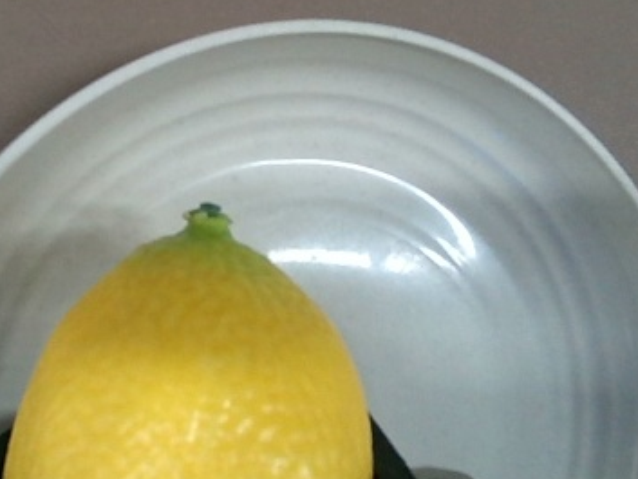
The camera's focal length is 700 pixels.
the beige plate @ (476, 277) / the surface at (615, 403) distance:
50 millimetres
more remote of the yellow lemon @ (188, 423) and the beige plate @ (476, 277):
The beige plate
the surface at (47, 0) range from camera:
154 millimetres
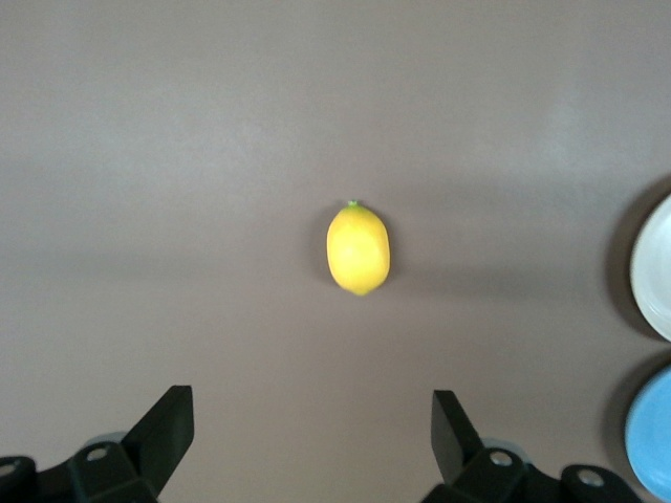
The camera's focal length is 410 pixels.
the surface at (453, 485) / the lemon @ (359, 248) distance:
297 millimetres
more remote of the surface at (401, 454) and the surface at (644, 228):
The surface at (401, 454)
the lemon @ (359, 248) range from camera:
382 millimetres
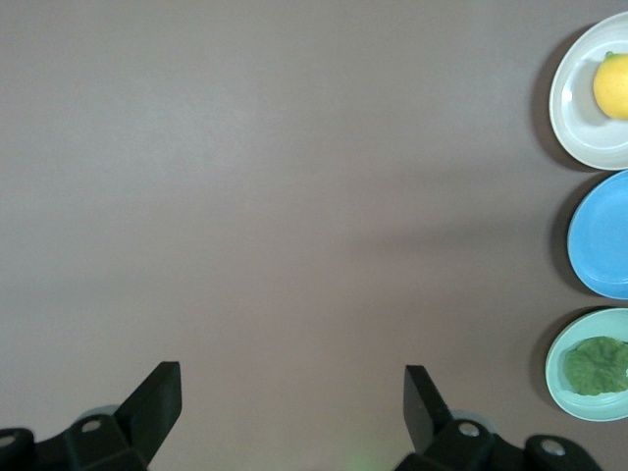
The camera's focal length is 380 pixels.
the lemon @ (613, 86) / the lettuce @ (597, 366) distance:
421 millimetres
more remote of the lemon @ (613, 86) and the lettuce @ (597, 366):
The lettuce
the surface at (484, 402) range from camera:
631 millimetres
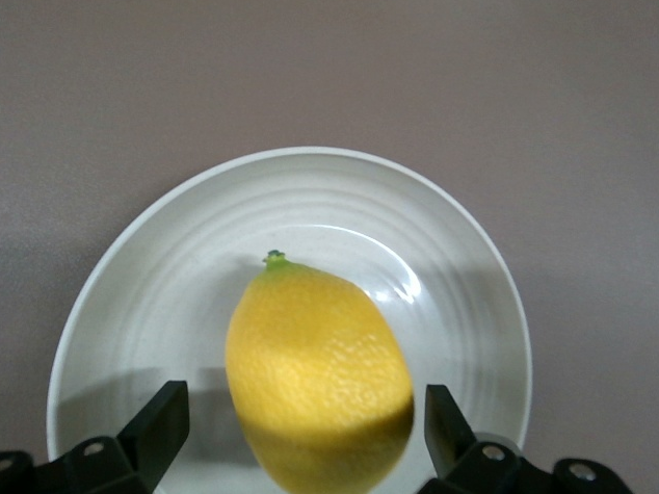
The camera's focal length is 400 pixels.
the surface at (625, 348) / the surface at (617, 357) distance:
7 millimetres
more remote of the lemon @ (319, 366) and the surface at (199, 430):
The surface at (199, 430)
the surface at (392, 235) range from camera:
188 millimetres
